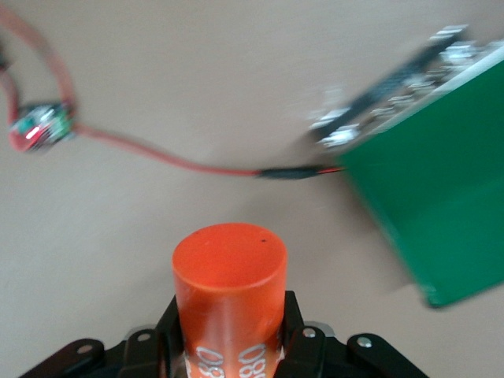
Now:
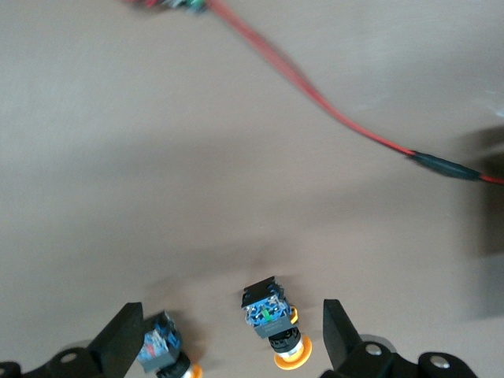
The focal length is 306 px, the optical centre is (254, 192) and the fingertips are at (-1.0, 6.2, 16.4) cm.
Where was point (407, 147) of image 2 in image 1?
[254, 169]
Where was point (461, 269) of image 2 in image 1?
[359, 248]
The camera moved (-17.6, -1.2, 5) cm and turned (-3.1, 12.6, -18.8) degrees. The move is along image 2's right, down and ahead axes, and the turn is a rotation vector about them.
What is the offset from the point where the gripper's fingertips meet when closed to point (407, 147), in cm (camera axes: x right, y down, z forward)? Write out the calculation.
Same point in image 1: (254, 169)
Lens distortion: small
With the camera's turn undone = (254, 169) rotated by (3.1, -12.6, 18.8) degrees = (197, 142)
Parallax in x = 197 − 407 = -210 px
Pixels from centre = 197 − 254 = -57 px
Depth = (focal length × move right − pixels from centre × move ahead) ÷ parallax = (306 × (-17.6) − (-57) × 5) ÷ (-210) = (-5385.6 − (-285)) ÷ (-210) = -5100.6 ÷ (-210) = 24.3 cm
Right of the camera ≈ 12.3 cm
Down from the camera ≈ -3.6 cm
From the fingertips = (right, down, depth) − fingertips = (12.3, -3.6, 24.3) − (-1.0, 6.2, 16.4) = (13.3, -9.8, 7.9) cm
If I closed now, would that point be between the fingertips? no
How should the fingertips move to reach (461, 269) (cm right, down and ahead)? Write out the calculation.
Same point in image 1: (359, 248)
Lens distortion: small
With the camera's turn undone = (359, 248) rotated by (3.1, -12.6, 18.8) degrees = (269, 248)
Parallax in x = 269 − 461 = -192 px
Pixels from centre = 269 − 254 = 15 px
Depth = (focal length × move right − pixels from centre × move ahead) ÷ parallax = (306 × (-17.6) − 15 × 5) ÷ (-192) = (-5385.6 − 75) ÷ (-192) = -5460.6 ÷ (-192) = 28.4 cm
Right of the camera ≈ 19.5 cm
Down from the camera ≈ 7.3 cm
From the fingertips = (right, down, depth) − fingertips = (19.5, 7.3, 28.4) − (-1.0, 6.2, 16.4) = (20.5, 1.1, 12.0) cm
If I closed now, would that point be between the fingertips? no
